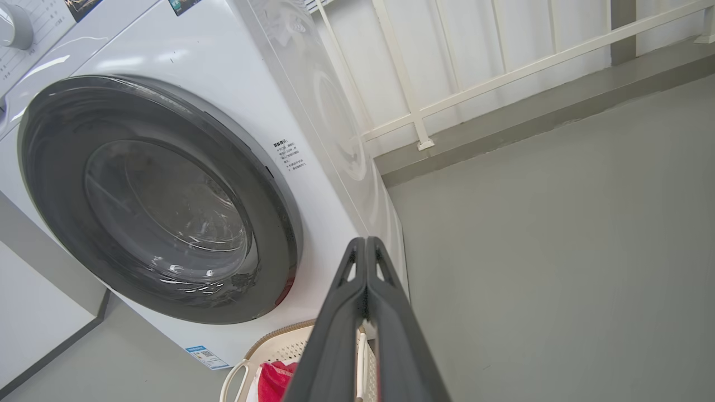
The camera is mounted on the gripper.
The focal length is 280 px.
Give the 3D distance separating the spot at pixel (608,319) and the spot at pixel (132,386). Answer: 1318 mm
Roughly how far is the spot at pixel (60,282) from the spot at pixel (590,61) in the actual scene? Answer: 2691 mm
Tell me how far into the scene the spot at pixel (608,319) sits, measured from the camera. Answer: 455 mm
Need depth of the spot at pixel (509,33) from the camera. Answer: 1073 mm
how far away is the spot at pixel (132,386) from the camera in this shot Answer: 885 mm
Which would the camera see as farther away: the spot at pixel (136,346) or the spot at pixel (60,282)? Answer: the spot at pixel (60,282)
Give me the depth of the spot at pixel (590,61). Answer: 1138 mm
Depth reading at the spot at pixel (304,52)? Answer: 514 mm
